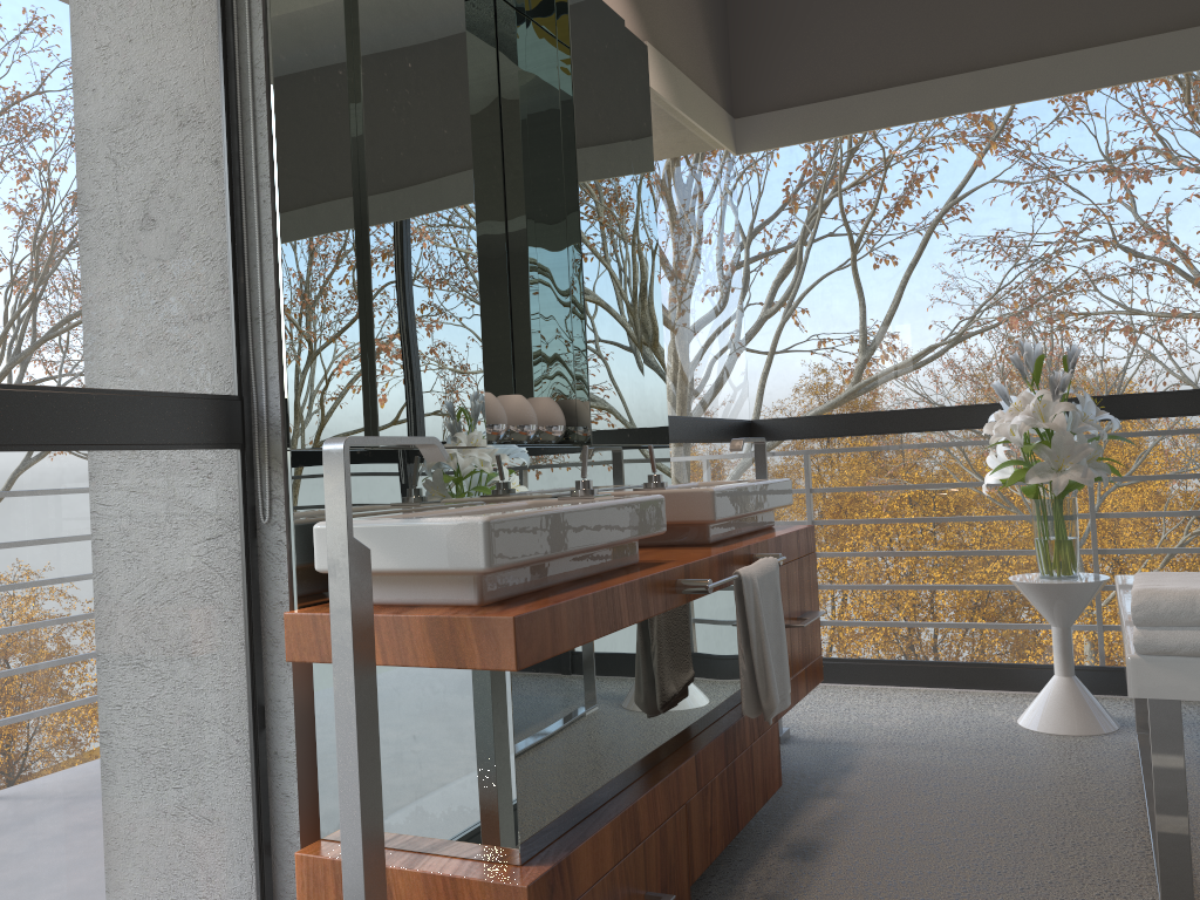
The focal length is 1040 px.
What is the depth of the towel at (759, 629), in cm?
241.7
